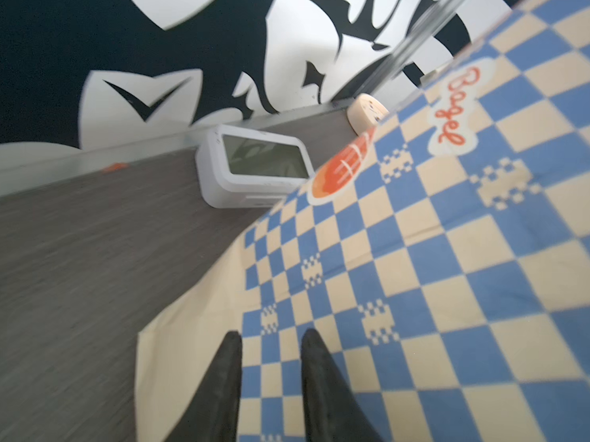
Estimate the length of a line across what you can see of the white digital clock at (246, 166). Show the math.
Actual size ≈ 14.0 cm
Edges: (196, 166), (311, 166)
Size in the image = 311 − 196 = 115 px
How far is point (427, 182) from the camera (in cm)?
9.4
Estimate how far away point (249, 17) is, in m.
0.269
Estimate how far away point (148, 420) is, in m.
0.166
